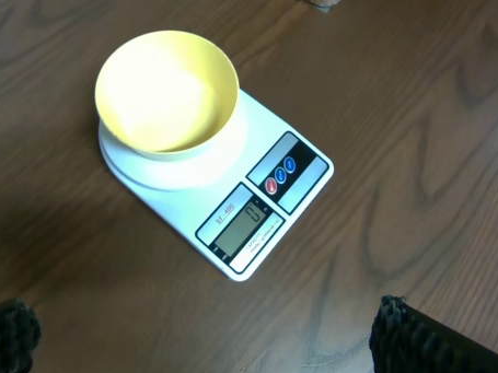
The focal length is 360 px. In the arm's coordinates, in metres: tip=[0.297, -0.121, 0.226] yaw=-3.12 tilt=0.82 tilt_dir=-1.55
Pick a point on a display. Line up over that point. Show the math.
Display: at (242, 228)
Where the gripper would land: (206, 329)
Error right in the image ≈ 0.032 m
Error up in the image ≈ 0.086 m
Image right, in the arm's axes = (cos(yaw), sin(yaw)) = (cos(-3.12), sin(-3.12)) = (-1.000, -0.022)
Image up, in the arm's axes = (-sin(yaw), cos(yaw)) = (0.022, -1.000)
Move = error right × image right + error up × image up = 0.032 × (-1.000, -0.022) + 0.086 × (0.022, -1.000) = (-0.030, -0.087) m
Target = tip + move = (0.297, -0.121) + (-0.030, -0.087) = (0.267, -0.208) m
Distance to move = √((-0.030)² + (-0.087)²) = 0.092 m
Already lined up (within 0.02 m)? 0.092 ≥ 0.02, so no
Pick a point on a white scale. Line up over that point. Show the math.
White scale: at (232, 195)
Where the gripper would land: (206, 329)
Error right in the image ≈ 0.024 m
Error up in the image ≈ 0.117 m
Image right, in the arm's axes = (cos(yaw), sin(yaw)) = (cos(-3.12), sin(-3.12)) = (-1.000, -0.022)
Image up, in the arm's axes = (-sin(yaw), cos(yaw)) = (0.022, -1.000)
Move = error right × image right + error up × image up = 0.024 × (-1.000, -0.022) + 0.117 × (0.022, -1.000) = (-0.021, -0.118) m
Target = tip + move = (0.297, -0.121) + (-0.021, -0.118) = (0.276, -0.239) m
Distance to move = √((-0.021)² + (-0.118)²) = 0.120 m
Already lined up (within 0.02 m)? 0.120 ≥ 0.02, so no
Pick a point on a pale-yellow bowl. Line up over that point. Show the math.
Pale-yellow bowl: at (166, 85)
Where the gripper would land: (206, 329)
Error right in the image ≈ -0.038 m
Error up in the image ≈ 0.215 m
Image right, in the arm's axes = (cos(yaw), sin(yaw)) = (cos(-3.12), sin(-3.12)) = (-1.000, -0.022)
Image up, in the arm's axes = (-sin(yaw), cos(yaw)) = (0.022, -1.000)
Move = error right × image right + error up × image up = -0.038 × (-1.000, -0.022) + 0.215 × (0.022, -1.000) = (0.043, -0.214) m
Target = tip + move = (0.297, -0.121) + (0.043, -0.214) = (0.340, -0.335) m
Distance to move = √(0.043² + (-0.214)²) = 0.218 m
Already lined up (within 0.02 m)? 0.218 ≥ 0.02, so no
